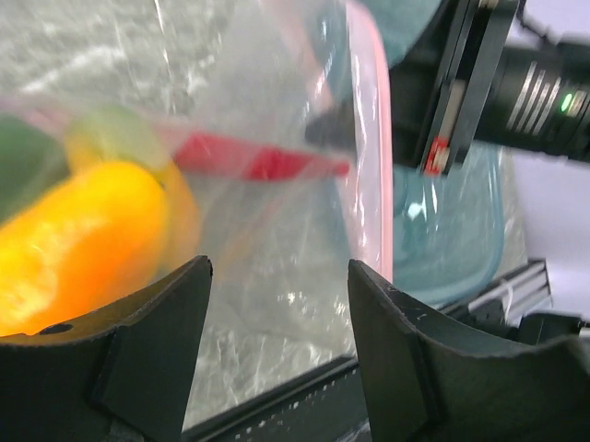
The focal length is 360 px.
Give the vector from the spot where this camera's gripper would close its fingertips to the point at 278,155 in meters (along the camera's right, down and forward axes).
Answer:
(-0.004, -0.064, 0.098)

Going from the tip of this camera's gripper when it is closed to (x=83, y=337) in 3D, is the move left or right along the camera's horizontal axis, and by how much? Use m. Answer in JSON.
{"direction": "left", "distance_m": 0.034}

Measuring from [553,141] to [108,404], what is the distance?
22.5 centimetres

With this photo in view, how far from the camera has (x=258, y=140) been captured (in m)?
0.350

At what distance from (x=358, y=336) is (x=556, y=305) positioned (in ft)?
2.462

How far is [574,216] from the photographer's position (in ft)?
2.079

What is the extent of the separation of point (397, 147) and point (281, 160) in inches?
3.04

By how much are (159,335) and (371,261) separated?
0.104 metres

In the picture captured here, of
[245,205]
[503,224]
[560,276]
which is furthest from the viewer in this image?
[560,276]

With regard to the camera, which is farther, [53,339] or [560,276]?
[560,276]

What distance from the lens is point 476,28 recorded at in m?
0.181

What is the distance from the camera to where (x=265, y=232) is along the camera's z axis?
34.7 centimetres

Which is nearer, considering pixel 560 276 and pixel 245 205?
pixel 245 205

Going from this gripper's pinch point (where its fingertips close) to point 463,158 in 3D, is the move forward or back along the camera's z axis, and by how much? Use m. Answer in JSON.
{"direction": "forward", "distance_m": 0.042}

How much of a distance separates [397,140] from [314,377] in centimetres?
26.1

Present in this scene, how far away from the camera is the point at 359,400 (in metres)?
0.399

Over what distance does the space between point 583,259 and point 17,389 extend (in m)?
0.809

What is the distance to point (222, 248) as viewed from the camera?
1.056ft

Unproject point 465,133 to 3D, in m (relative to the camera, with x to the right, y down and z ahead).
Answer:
(0.089, -0.047, 0.186)

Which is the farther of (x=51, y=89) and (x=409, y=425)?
(x=51, y=89)

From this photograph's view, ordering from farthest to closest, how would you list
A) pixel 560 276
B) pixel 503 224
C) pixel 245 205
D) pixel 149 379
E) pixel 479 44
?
pixel 560 276
pixel 503 224
pixel 245 205
pixel 479 44
pixel 149 379

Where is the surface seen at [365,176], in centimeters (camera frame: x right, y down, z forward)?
(3.2, -2.1, 16.1)

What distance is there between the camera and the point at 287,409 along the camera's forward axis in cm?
34.7

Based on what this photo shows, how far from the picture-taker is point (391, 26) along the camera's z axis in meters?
0.474

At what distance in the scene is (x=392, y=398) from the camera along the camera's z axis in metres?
0.084

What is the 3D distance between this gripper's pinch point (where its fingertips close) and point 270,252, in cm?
20.1

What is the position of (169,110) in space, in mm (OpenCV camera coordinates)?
(-105, -95, 303)
